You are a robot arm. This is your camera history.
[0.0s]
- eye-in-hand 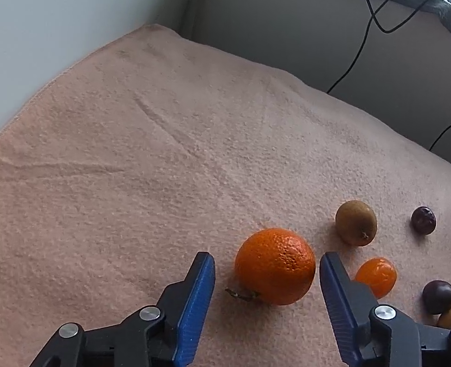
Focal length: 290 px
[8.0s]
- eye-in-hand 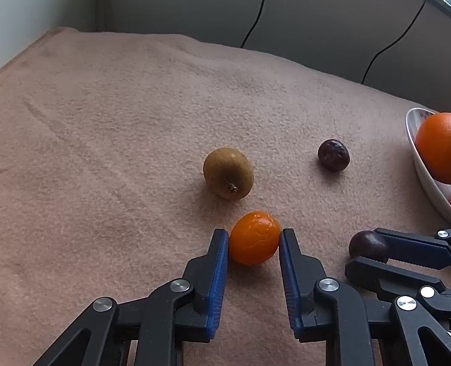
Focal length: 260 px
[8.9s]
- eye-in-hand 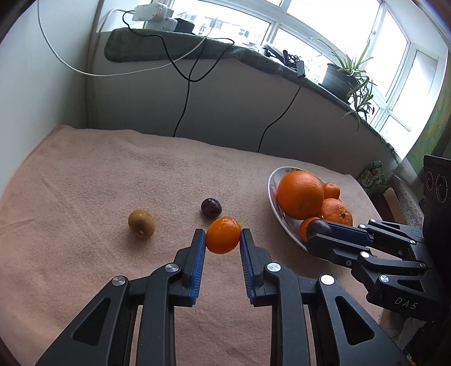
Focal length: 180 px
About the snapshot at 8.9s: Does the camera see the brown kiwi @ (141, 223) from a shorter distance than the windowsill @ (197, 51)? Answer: Yes
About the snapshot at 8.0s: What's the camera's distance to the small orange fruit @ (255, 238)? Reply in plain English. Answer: From where the picture was taken, the small orange fruit @ (255, 238) is about 11.7 centimeters away.
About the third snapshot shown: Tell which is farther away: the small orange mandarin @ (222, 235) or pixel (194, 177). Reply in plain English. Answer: Of the small orange mandarin @ (222, 235) and pixel (194, 177), the more distant from the viewpoint is pixel (194, 177).
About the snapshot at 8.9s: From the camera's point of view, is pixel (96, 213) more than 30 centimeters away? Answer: No
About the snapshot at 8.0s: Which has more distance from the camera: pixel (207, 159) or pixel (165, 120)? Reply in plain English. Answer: Comparing how far pixel (165, 120) and pixel (207, 159) are from the camera, the farther is pixel (165, 120).
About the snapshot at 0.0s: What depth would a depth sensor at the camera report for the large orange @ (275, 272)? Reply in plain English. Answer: The depth of the large orange @ (275, 272) is 11.1 centimeters.
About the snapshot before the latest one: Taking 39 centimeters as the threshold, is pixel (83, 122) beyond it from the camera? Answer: No
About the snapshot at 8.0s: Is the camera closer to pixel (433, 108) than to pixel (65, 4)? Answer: No
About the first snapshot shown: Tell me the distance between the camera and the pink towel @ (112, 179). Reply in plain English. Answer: The pink towel @ (112, 179) has a depth from the camera of 15.1 centimeters.
